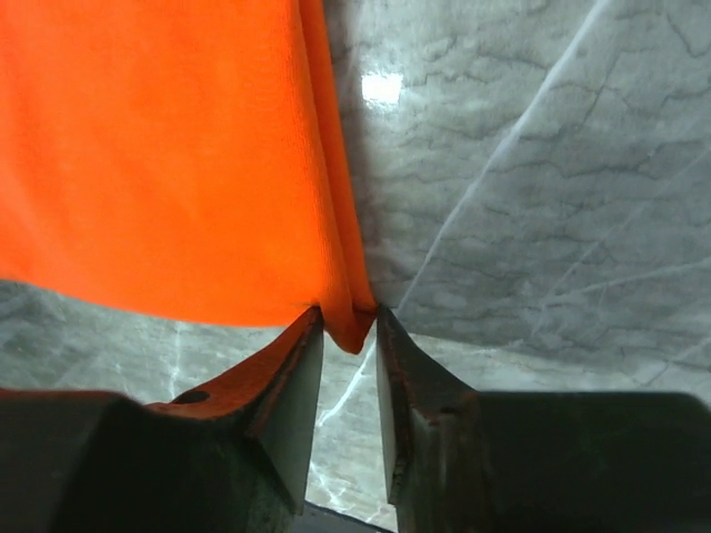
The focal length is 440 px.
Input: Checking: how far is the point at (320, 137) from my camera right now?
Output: 111 millimeters
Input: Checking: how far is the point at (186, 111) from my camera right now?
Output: 116 millimeters
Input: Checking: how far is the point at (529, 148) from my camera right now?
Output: 99 millimeters
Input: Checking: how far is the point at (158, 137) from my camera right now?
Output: 124 millimeters
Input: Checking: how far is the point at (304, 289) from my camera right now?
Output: 144 millimeters
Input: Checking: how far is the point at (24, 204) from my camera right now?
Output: 157 millimeters
